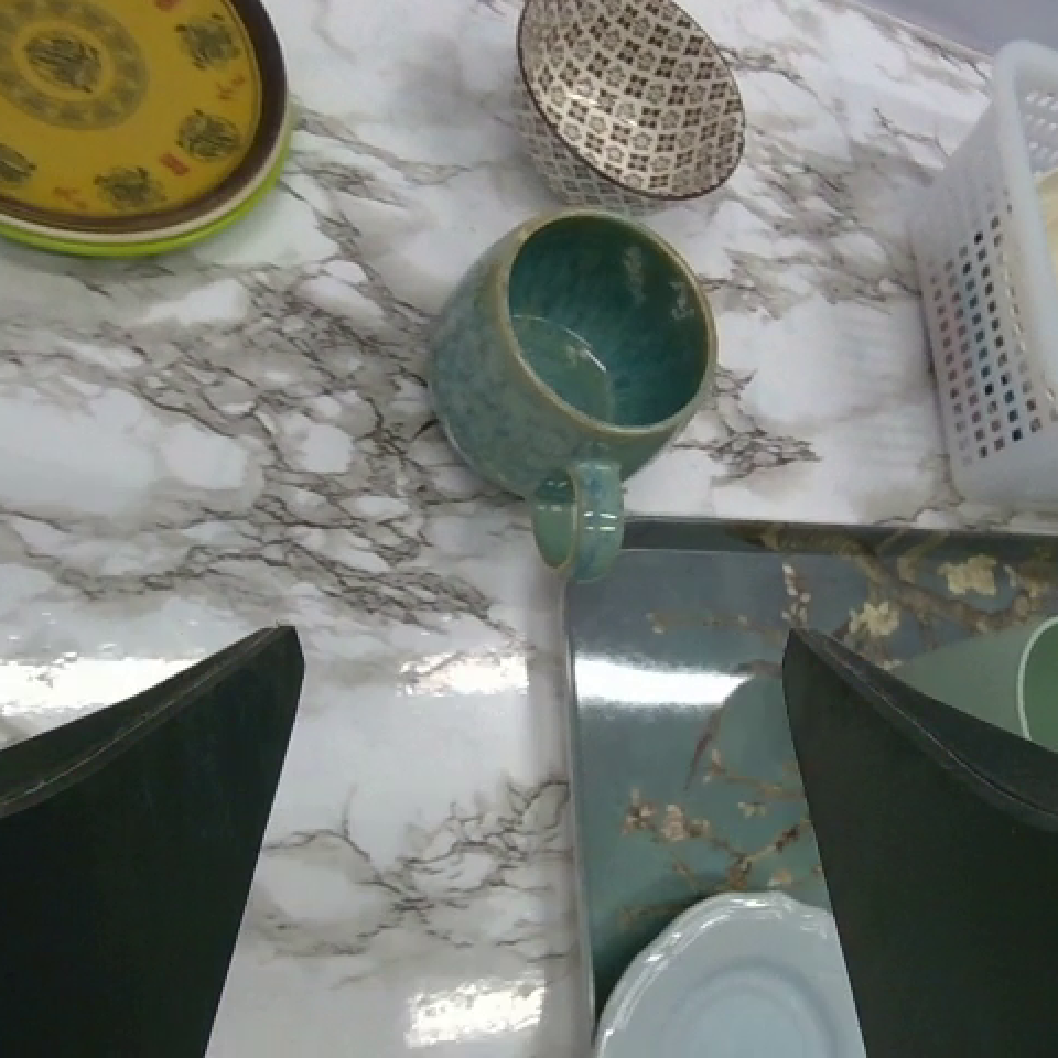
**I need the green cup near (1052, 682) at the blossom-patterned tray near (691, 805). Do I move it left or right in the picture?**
left

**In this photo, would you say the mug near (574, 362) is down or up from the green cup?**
up

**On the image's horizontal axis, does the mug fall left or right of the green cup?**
left

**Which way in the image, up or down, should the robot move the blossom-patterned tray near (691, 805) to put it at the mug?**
up

